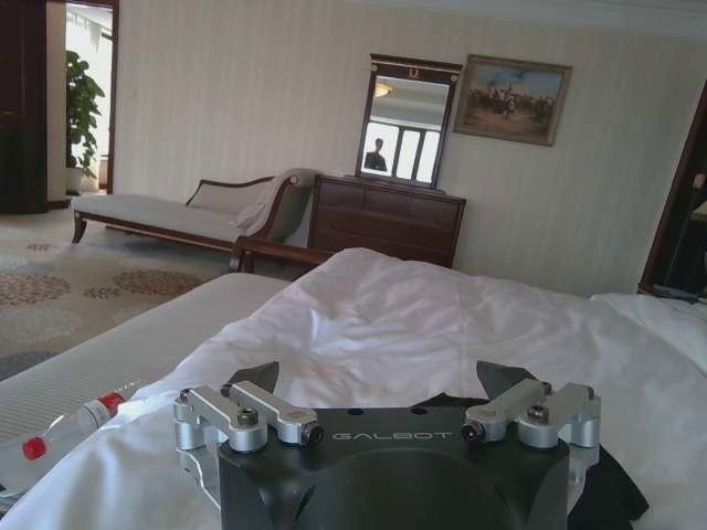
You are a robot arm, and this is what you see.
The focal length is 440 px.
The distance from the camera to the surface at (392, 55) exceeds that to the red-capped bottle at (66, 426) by 2.8 m.
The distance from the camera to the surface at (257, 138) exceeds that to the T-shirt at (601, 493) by 3.3 m.
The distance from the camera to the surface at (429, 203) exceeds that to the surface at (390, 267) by 1.6 m.
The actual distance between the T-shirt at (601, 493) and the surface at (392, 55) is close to 3.6 m.
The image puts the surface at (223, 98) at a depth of 3.7 m.
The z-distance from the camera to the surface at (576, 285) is 3.6 m.
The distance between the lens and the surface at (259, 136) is 3.8 m.
